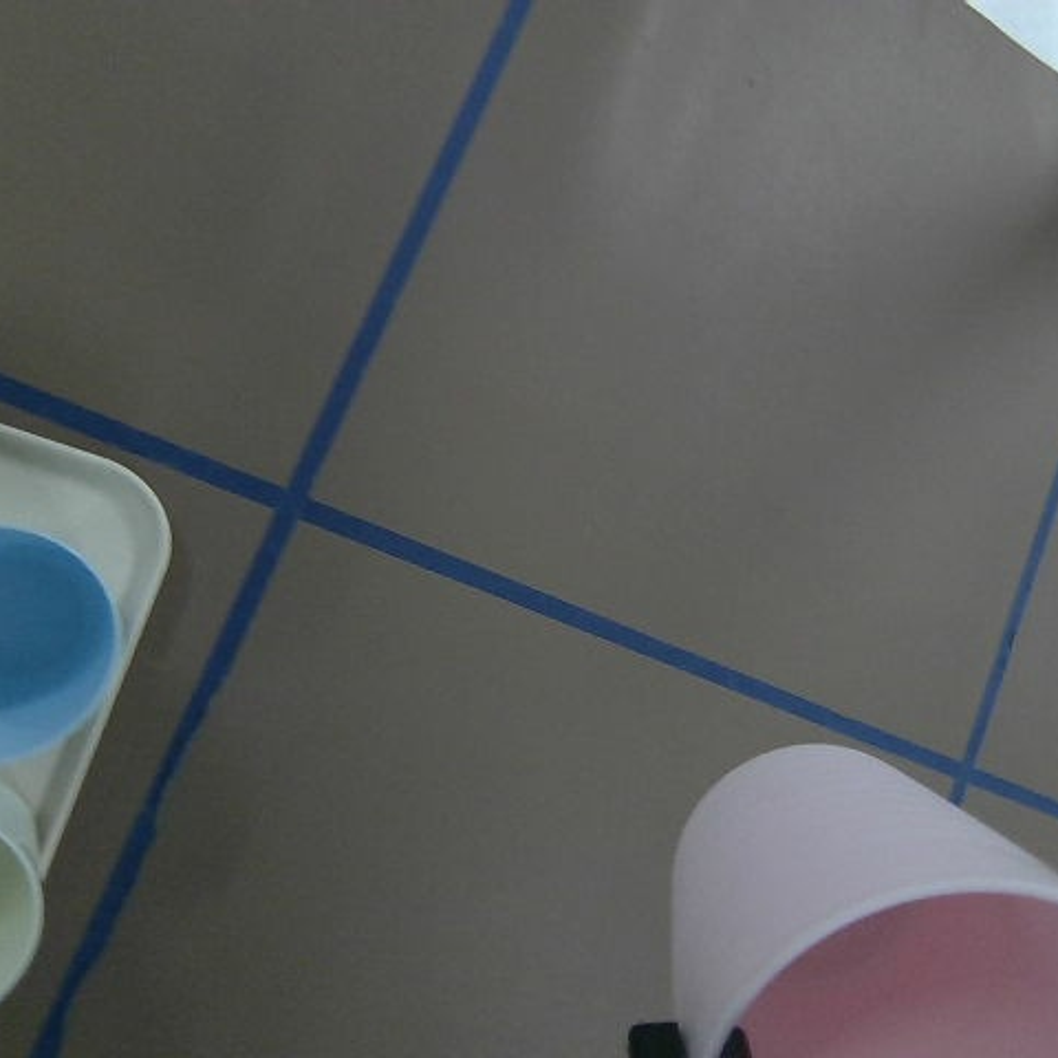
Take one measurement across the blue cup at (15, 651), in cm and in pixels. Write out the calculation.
Real size ≈ 8.0 cm
Edges: (15, 530), (15, 757)
Apparent size = 757 − 530 = 227 px
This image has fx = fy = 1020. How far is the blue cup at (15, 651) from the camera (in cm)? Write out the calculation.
Depth = focal length × real size ÷ apparent size = 1020 × 8.0 ÷ 227 = 35.9 cm
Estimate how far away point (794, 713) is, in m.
0.538
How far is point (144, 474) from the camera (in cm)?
40.0
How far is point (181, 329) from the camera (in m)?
0.403
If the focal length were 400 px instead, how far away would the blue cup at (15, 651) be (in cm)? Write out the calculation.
Depth = focal length × real size ÷ apparent size = 400 × 8.0 ÷ 227 = 14.1 cm
